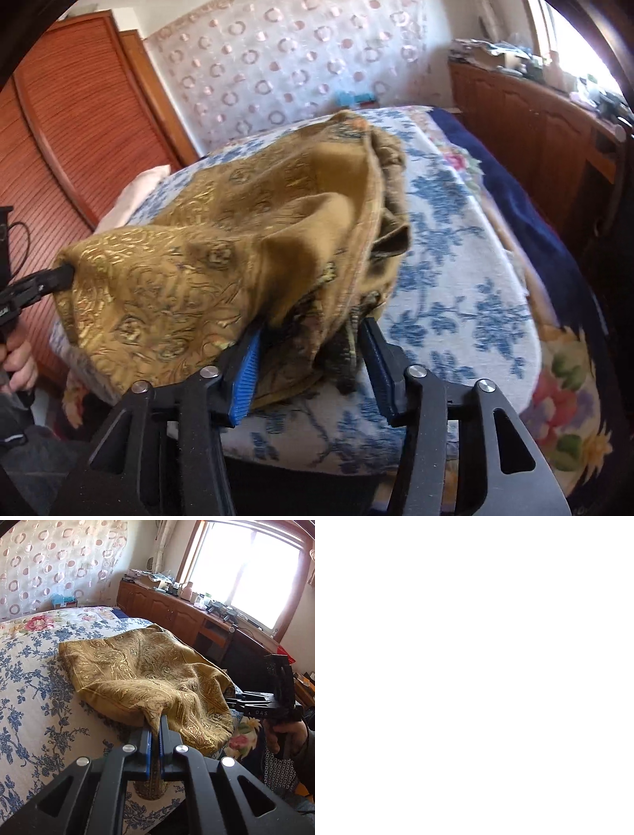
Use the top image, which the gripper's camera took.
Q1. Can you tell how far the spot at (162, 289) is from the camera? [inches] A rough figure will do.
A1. Around 5in.

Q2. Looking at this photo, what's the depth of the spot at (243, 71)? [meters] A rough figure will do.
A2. Around 1.53m.

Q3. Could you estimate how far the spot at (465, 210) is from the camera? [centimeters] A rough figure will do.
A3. Around 16cm.

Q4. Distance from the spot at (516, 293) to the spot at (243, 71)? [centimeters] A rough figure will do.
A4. Around 227cm.

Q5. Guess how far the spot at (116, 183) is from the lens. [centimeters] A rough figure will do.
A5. Around 84cm.

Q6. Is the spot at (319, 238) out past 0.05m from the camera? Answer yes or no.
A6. Yes.

